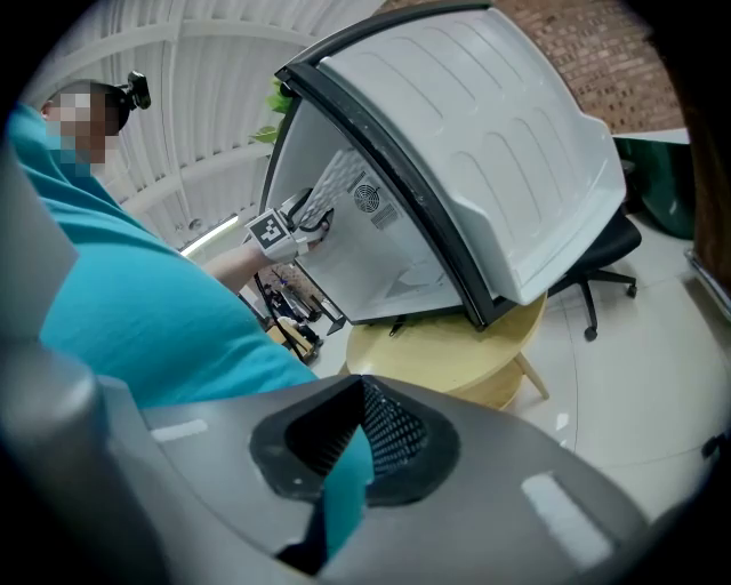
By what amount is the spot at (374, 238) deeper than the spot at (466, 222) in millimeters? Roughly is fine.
around 370 mm
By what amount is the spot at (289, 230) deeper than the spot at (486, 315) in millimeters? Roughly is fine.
around 74 mm
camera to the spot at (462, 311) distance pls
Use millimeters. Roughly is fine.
around 277 mm
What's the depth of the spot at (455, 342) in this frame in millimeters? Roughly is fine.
around 267 mm
